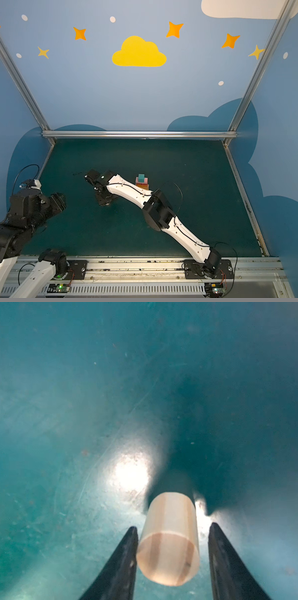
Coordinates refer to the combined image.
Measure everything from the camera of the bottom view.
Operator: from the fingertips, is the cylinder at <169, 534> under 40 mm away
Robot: yep
